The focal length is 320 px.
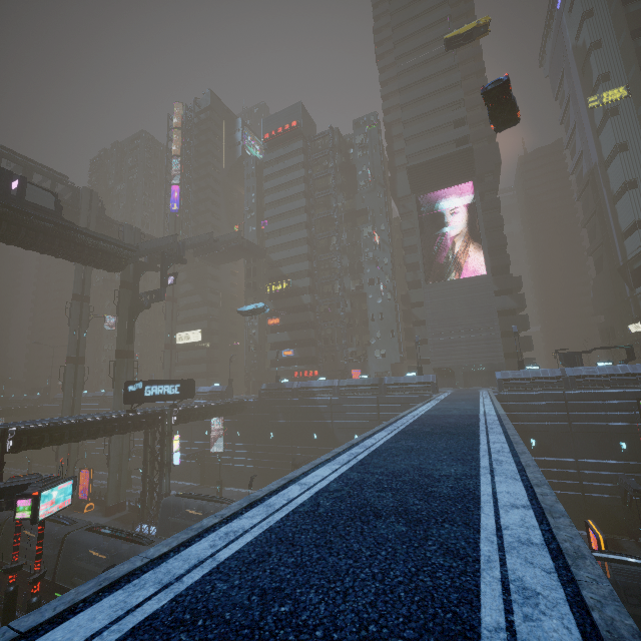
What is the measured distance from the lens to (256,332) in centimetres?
6047

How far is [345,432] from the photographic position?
3894cm

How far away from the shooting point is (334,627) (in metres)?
2.70

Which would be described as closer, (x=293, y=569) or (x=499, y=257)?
(x=293, y=569)

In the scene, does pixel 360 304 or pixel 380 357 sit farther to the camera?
pixel 360 304

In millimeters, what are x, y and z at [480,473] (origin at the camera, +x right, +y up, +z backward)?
(3292, -3148, -6605)

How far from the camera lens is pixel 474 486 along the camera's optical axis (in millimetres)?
5871

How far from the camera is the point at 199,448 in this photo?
4847 cm

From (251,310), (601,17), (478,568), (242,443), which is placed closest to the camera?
(478,568)

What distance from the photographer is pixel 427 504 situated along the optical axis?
5.17 meters

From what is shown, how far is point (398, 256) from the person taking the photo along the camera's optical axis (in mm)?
64375

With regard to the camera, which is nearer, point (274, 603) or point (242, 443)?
point (274, 603)

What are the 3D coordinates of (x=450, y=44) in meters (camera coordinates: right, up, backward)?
(13.90, 29.57, -34.34)

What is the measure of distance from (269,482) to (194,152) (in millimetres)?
74221

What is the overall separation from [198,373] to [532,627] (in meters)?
71.4

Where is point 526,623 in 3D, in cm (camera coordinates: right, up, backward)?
(169, -249, -264)

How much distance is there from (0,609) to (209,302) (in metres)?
53.5

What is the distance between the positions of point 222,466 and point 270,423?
1038cm

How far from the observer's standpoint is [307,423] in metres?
41.0

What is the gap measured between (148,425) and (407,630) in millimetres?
35382

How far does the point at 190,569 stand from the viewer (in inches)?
145

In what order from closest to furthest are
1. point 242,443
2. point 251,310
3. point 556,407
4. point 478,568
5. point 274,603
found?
point 274,603 < point 478,568 < point 556,407 < point 251,310 < point 242,443

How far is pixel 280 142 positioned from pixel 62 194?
37.8m
